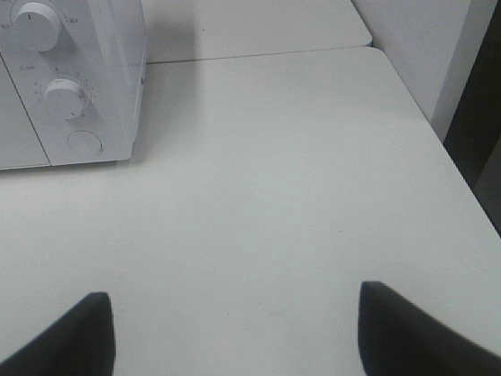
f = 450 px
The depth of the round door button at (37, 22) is 37.9 centimetres.
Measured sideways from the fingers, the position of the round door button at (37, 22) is 15.3 centimetres left.
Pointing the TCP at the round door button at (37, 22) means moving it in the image up.
